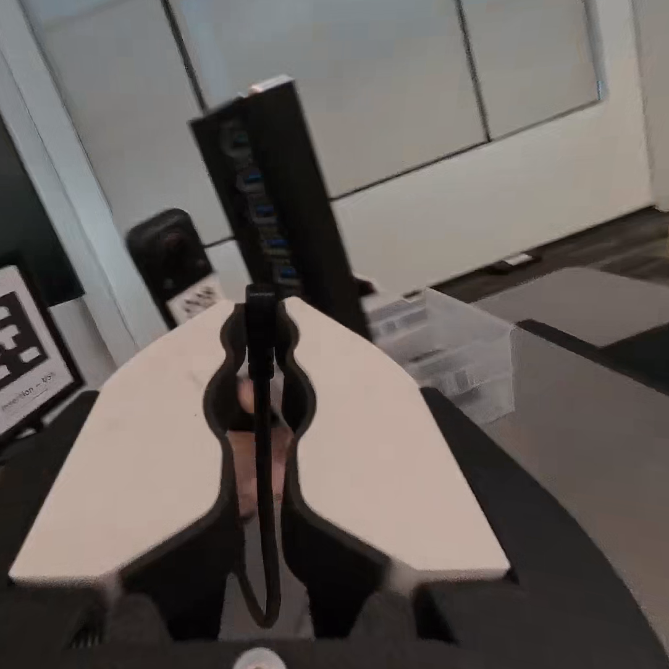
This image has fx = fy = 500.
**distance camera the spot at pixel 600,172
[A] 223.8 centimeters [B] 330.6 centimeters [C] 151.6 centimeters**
[B]

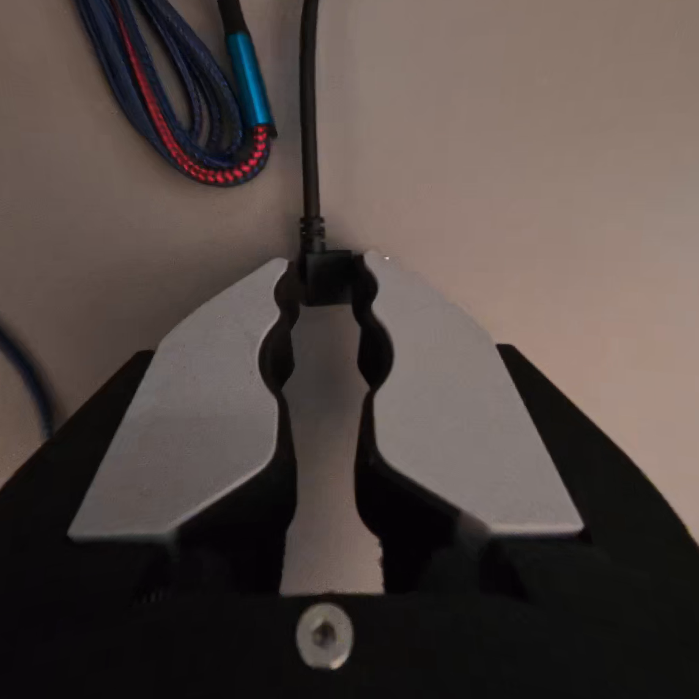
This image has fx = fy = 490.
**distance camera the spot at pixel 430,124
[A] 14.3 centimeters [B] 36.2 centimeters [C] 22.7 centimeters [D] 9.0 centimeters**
[A]

